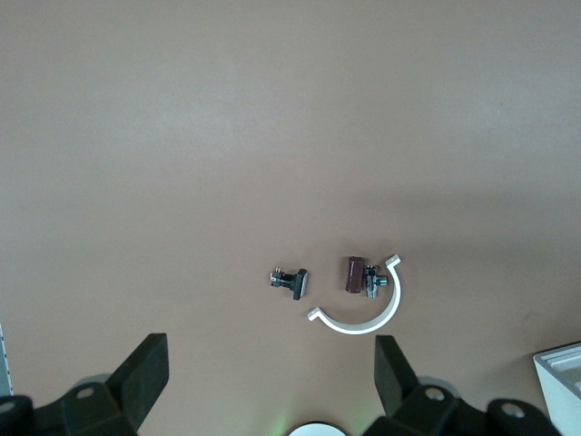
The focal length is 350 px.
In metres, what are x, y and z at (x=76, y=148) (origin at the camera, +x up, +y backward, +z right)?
(0.134, -0.636, -0.395)

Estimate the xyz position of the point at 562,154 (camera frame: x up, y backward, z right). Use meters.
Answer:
(0.113, -0.586, 0.453)

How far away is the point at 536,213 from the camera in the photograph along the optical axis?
609 mm

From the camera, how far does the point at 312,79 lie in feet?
1.93

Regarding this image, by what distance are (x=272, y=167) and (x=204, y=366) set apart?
423 millimetres

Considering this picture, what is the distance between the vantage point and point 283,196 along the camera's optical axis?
631 millimetres

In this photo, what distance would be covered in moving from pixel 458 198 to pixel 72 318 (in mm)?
779

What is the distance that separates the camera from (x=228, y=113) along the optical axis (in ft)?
1.99

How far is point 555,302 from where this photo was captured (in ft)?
2.10

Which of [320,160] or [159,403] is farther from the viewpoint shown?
[159,403]

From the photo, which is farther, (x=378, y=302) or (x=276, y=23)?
(x=378, y=302)

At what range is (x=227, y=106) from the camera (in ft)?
1.98

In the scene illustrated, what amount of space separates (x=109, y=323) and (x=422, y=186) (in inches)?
25.93

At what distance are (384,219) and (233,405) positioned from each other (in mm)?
488

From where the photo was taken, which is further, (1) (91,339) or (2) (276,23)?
(1) (91,339)

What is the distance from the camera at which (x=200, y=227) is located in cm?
65.2

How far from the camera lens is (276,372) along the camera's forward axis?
0.70 m

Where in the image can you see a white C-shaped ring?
(387, 314)
